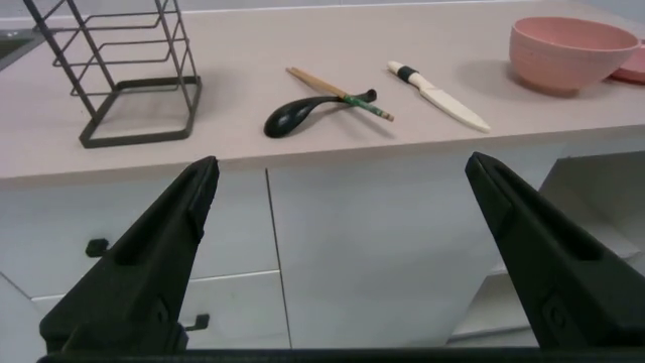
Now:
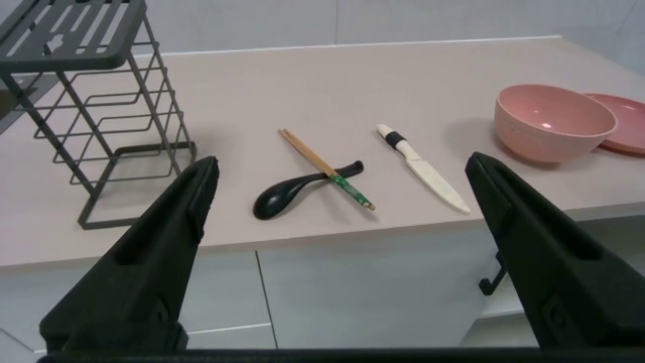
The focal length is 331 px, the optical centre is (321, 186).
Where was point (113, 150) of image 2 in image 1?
[115, 83]
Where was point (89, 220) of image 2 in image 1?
[91, 138]
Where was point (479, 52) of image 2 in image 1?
[486, 11]
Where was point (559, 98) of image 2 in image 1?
[576, 30]
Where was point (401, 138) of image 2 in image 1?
[414, 71]
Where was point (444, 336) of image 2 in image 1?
[456, 292]
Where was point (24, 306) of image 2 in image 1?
[22, 236]
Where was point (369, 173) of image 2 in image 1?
[382, 101]
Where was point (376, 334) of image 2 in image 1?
[387, 287]
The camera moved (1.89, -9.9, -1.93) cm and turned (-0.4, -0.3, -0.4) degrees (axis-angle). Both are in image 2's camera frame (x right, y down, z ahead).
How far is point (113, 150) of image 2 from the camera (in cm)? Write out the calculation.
In image 1: (115, 83)
Lens distortion: small
With the camera's turn undone = (115, 83) rotated by (0.4, 0.3, 0.4) degrees = (118, 79)
Shift in y = 79 - 150 = -71 px
Pixels from centre = 79 - 186 = -107 px
Depth = (focal length * move down - pixels from centre * move ahead) / shift = (331 * (-9.9) - (-107) * (-1.93)) / (-71) = (-3276.9 - 206.51) / (-71) = -3483.41 / (-71) = 49.1 cm
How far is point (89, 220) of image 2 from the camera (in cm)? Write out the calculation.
In image 1: (91, 138)
Lens distortion: small
With the camera's turn undone = (91, 138) rotated by (0.4, 0.3, 0.4) degrees = (94, 134)
Shift in y = 134 - 220 = -86 px
Pixels from centre = 134 - 186 = -52 px
Depth = (focal length * move down - pixels from centre * move ahead) / shift = (331 * (-9.9) - (-52) * (-1.93)) / (-86) = (-3276.9 - 100.36) / (-86) = -3377.26 / (-86) = 39.3 cm
